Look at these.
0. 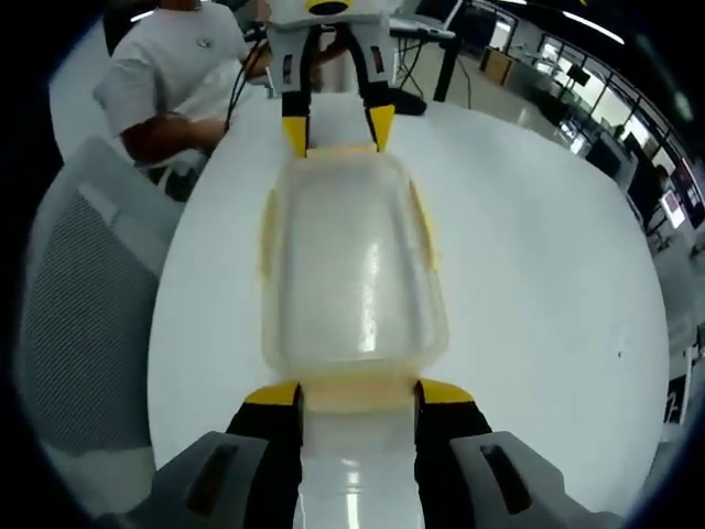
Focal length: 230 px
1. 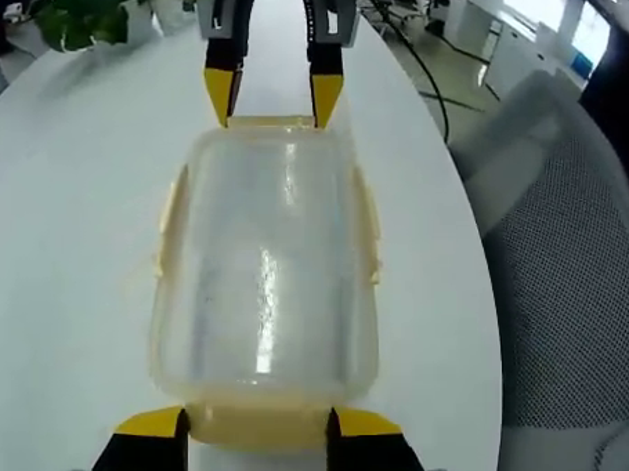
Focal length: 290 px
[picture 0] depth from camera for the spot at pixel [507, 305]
That's 18.7 centimetres.
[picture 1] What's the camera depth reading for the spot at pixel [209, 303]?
It's about 18.6 centimetres away.
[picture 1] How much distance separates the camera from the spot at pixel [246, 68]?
The depth is 40.2 centimetres.
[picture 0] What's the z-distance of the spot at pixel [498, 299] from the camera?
18.9 centimetres from the camera.
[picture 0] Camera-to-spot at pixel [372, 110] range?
It's about 15.9 centimetres away.
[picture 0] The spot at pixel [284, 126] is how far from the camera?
Somewhere near 16.2 centimetres.
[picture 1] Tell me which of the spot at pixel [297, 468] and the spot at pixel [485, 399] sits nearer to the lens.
That would be the spot at pixel [297, 468].
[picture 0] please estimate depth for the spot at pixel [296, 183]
22.9 centimetres.
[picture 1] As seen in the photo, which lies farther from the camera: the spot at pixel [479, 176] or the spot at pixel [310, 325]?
Looks like the spot at pixel [479, 176].
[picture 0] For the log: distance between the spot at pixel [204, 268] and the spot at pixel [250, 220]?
About 6.6 centimetres, straight-line.
